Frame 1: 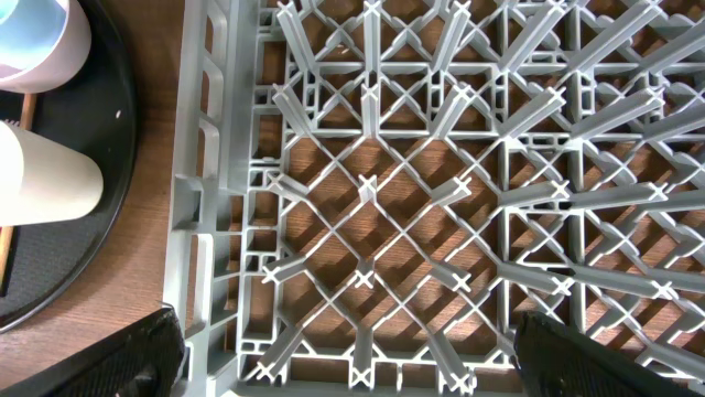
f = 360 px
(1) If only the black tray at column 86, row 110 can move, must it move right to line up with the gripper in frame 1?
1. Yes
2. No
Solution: 1. Yes
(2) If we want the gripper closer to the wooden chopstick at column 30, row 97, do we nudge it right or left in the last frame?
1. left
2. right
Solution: 1. left
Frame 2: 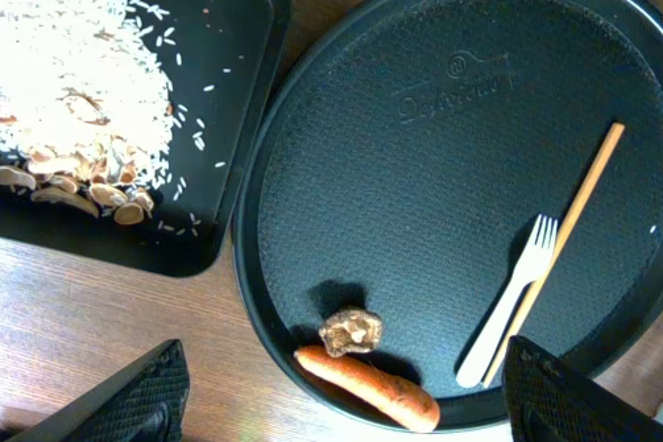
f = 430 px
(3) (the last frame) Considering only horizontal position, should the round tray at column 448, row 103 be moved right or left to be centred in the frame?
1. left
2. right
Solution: 1. left
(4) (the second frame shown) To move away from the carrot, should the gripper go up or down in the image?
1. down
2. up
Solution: 2. up
